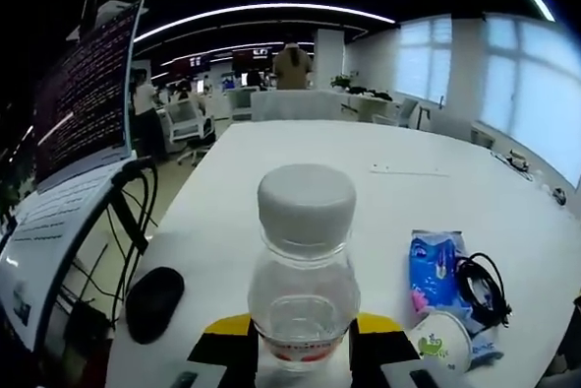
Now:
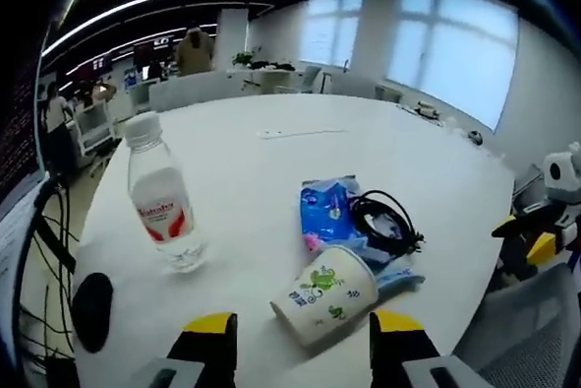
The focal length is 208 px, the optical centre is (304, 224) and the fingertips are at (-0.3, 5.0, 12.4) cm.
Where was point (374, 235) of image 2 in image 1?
[475, 305]
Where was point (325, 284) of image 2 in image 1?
[431, 353]
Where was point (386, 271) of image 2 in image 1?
[475, 342]
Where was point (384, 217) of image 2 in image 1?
[482, 282]
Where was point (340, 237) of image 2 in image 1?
[445, 301]
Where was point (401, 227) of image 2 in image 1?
[494, 297]
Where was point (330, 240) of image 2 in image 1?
[437, 303]
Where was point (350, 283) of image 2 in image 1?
[451, 356]
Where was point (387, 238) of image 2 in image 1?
[482, 308]
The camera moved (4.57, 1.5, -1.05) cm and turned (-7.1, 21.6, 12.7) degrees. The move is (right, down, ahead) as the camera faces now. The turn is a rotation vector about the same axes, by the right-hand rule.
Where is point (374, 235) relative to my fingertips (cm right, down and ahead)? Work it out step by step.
Match in image 1: (475, 305)
Lens distortion: too large to triangulate
Depth by eye ≈ 24.9 cm
Right of the camera ≈ 8.7 cm
Down from the camera ≈ 1.5 cm
From the fingertips = (right, down, depth) − fingertips = (8.7, 1.5, 24.9) − (-0.3, 5.0, 12.4) = (9.0, -3.5, 12.5) cm
Between the fingers? no
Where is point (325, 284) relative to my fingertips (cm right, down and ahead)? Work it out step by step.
Match in image 1: (431, 353)
Lens distortion: too large to triangulate
Depth by eye ≈ 16.3 cm
Right of the camera ≈ 1.7 cm
Down from the camera ≈ 4.9 cm
From the fingertips = (right, down, depth) − fingertips = (1.7, 4.9, 16.3) − (-0.3, 5.0, 12.4) = (2.0, -0.1, 3.9) cm
Between the fingers? no
